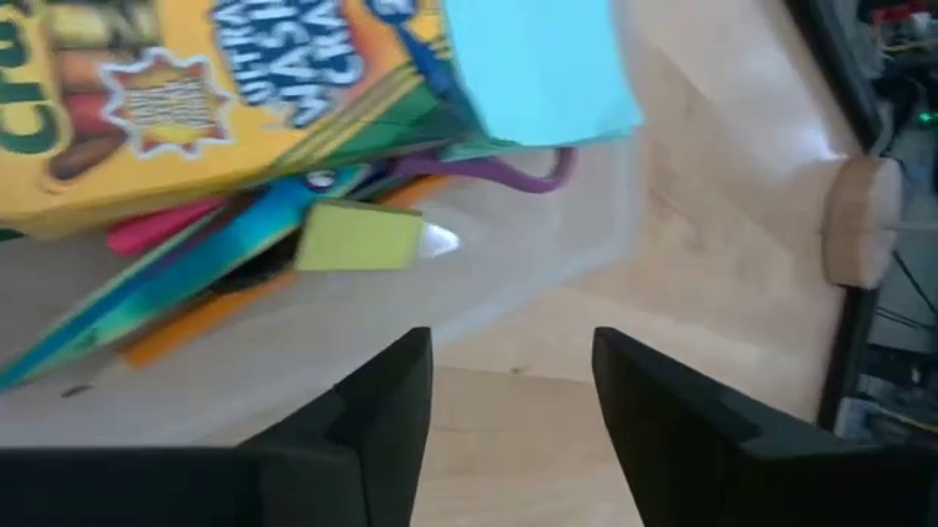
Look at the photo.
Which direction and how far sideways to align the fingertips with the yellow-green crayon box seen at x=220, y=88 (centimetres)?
left: 6.0 centimetres
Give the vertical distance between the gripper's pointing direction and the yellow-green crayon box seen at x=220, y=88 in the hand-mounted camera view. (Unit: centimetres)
up: 5.7 centimetres
